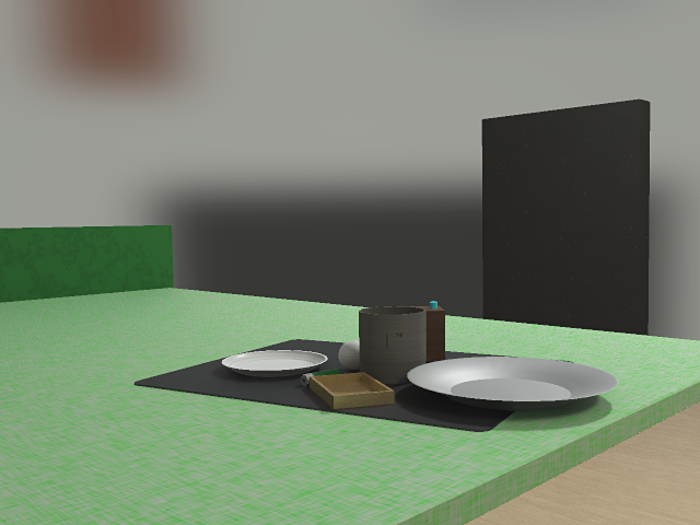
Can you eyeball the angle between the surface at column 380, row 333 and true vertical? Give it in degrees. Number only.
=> 0
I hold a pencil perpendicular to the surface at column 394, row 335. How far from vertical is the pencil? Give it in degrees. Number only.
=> 90
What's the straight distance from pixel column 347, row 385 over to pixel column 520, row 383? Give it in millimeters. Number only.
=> 206
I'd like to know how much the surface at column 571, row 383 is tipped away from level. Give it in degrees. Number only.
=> 19
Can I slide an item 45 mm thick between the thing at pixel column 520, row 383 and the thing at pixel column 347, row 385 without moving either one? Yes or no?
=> no
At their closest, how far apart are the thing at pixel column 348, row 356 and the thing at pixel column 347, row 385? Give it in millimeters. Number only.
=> 62
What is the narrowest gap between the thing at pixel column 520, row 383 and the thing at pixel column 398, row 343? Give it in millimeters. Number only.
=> 6
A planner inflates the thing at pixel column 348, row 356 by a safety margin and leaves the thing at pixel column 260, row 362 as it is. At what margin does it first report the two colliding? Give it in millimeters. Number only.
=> 17
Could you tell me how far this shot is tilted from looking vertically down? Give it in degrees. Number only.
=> 87
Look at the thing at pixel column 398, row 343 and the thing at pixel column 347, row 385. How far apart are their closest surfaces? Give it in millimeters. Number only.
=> 10
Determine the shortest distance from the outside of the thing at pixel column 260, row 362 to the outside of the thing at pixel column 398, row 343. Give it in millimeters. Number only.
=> 54
